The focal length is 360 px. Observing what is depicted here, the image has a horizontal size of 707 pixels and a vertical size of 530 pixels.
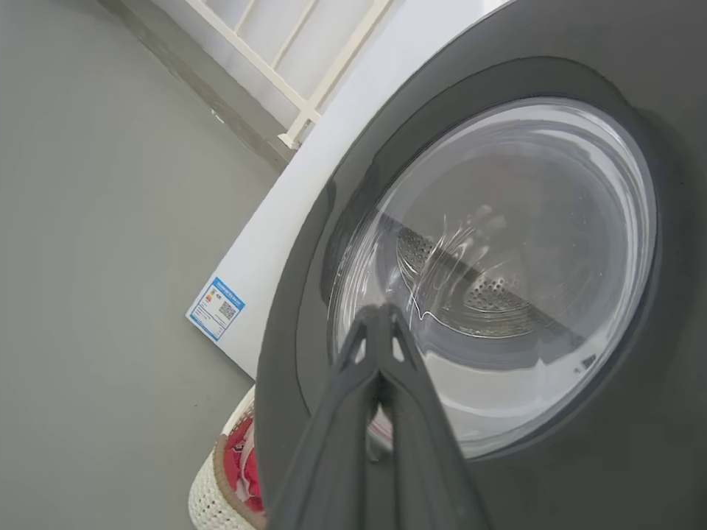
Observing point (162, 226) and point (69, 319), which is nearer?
point (69, 319)

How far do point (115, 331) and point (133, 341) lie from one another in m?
0.032

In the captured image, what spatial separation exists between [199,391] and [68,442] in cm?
19.1

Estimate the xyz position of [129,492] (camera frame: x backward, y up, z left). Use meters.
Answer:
(-0.469, -0.292, 0.287)

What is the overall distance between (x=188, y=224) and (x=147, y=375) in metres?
0.403

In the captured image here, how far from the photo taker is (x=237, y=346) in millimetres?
659

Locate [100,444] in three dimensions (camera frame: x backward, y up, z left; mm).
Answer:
(-486, -238, 336)

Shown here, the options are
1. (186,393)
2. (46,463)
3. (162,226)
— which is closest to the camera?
(46,463)

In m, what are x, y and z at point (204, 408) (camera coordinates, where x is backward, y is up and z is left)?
(-0.609, -0.239, 0.247)

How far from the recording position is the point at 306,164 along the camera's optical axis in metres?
0.509

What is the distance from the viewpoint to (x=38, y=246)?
62.1cm

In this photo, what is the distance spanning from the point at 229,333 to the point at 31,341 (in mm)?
273

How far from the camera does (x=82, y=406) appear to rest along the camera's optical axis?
19.86 inches

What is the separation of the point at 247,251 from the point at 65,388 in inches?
12.16

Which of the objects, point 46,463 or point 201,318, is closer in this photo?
point 46,463

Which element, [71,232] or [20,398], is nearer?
[20,398]

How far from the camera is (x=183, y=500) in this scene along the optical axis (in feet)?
1.636

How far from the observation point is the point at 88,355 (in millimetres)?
557

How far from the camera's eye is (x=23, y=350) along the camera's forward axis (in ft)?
1.653

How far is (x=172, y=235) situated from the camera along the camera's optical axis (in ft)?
2.763

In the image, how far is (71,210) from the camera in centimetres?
71.5

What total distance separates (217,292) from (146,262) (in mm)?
224

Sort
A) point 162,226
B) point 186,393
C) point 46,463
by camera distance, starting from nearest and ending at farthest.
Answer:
point 46,463 → point 186,393 → point 162,226
